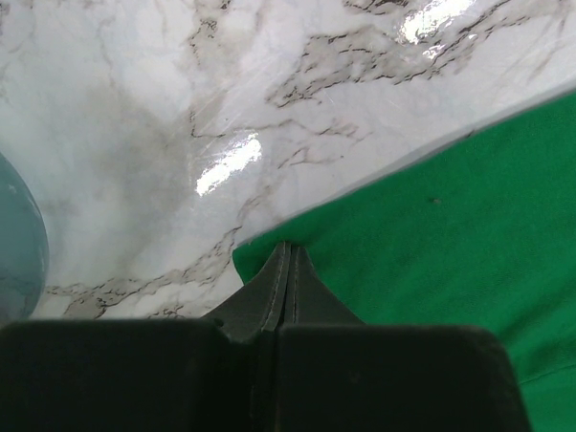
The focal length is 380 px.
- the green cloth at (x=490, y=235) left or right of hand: Right
